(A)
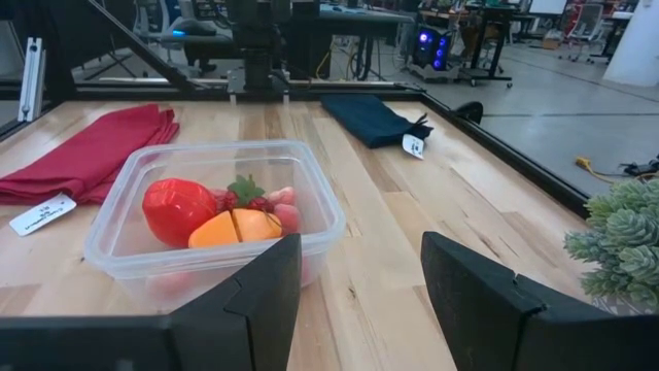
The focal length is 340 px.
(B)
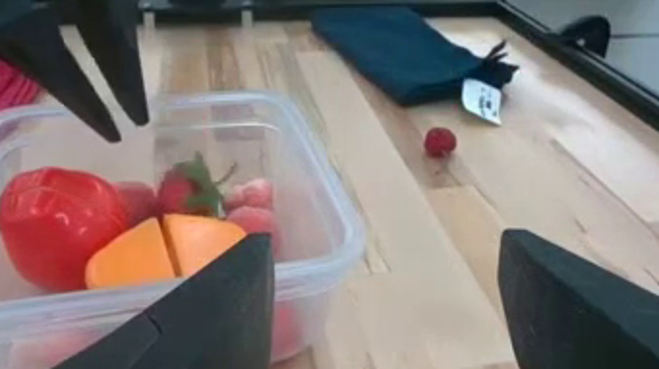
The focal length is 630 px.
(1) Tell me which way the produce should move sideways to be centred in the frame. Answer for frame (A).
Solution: Right
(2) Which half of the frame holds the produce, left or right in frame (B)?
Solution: Left
